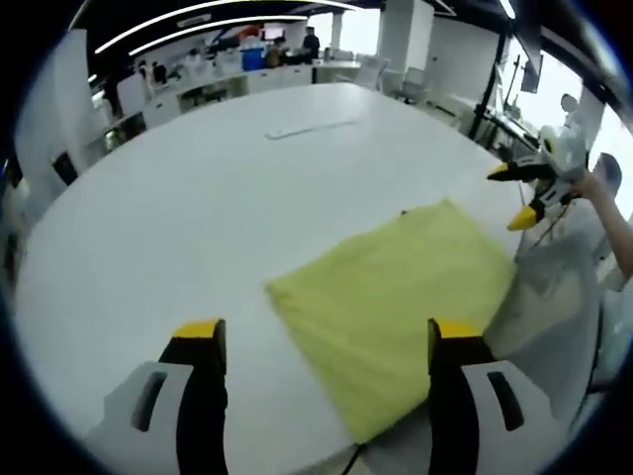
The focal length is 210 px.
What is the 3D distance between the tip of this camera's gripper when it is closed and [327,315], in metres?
0.097

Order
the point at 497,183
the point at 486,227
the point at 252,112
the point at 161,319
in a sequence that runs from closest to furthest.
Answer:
the point at 161,319 → the point at 486,227 → the point at 497,183 → the point at 252,112

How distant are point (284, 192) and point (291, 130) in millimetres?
275

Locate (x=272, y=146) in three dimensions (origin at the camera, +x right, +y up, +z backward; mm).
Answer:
(-124, 203, -459)

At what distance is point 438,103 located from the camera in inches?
141.47

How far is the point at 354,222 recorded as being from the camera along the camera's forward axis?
315mm

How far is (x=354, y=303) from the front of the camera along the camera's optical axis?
226 mm

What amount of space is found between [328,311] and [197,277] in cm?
17.9

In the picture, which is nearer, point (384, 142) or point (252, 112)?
point (384, 142)

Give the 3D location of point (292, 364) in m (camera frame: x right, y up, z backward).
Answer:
(-0.034, -0.137, -0.185)

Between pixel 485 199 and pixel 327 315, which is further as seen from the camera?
pixel 485 199

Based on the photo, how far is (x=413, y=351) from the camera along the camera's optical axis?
0.188 m

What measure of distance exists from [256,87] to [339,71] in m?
1.398

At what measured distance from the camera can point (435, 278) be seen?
0.250 meters

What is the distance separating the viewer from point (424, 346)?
7.51 inches

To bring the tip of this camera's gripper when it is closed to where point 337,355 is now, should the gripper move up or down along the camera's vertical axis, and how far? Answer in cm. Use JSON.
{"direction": "down", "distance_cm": 7.5}

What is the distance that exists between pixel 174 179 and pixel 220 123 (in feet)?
1.082

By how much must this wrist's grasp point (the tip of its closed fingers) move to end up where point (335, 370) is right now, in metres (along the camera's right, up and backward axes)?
(0.014, -0.088, -0.054)

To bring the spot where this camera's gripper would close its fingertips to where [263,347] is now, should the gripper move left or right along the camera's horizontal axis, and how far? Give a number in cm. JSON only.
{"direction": "left", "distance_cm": 6.3}

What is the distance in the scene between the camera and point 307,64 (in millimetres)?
1931

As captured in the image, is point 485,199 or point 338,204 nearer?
point 338,204

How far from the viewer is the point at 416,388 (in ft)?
0.520

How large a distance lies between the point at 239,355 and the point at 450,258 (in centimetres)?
30.7

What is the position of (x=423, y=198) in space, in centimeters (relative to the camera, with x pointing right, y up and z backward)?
(18.8, 6.5, -36.5)

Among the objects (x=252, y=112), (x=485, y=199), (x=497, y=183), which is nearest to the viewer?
(x=485, y=199)

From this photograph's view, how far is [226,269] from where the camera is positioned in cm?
25.2

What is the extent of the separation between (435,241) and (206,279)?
331 millimetres
